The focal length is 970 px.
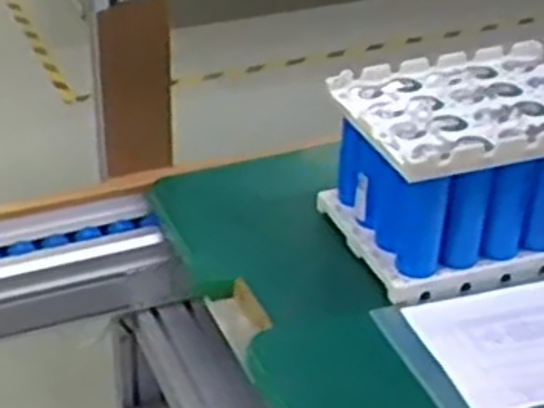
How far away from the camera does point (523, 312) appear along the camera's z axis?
93.6cm

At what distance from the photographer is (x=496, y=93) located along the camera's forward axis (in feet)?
3.286

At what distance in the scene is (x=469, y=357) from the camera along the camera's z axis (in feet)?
2.912

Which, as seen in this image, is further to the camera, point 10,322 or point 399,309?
point 10,322

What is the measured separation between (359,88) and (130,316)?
40.3 cm

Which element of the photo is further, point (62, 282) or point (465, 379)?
point (62, 282)

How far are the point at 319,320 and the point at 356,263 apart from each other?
0.104 m

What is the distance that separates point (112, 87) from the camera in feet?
3.745

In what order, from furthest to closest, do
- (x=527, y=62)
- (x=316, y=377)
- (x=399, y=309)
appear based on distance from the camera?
(x=527, y=62)
(x=399, y=309)
(x=316, y=377)

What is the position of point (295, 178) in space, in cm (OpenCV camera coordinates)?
(2.8, -3.1, 117.9)

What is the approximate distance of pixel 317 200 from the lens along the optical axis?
110.6 centimetres

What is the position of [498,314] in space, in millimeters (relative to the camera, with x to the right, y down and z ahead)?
(210, 104, 937)

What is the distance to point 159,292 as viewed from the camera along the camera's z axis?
3.791ft

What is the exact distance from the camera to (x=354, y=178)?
1.048m

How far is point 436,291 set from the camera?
959mm

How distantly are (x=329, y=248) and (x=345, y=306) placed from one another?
0.339 ft

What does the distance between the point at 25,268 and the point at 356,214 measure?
0.378m

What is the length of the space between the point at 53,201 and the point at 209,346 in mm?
255

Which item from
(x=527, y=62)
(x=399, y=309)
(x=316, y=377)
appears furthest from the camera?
(x=527, y=62)

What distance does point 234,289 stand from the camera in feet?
3.258

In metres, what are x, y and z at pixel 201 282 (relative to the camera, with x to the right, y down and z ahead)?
(-0.076, 0.085, 1.052)

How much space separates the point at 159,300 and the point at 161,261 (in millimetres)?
57
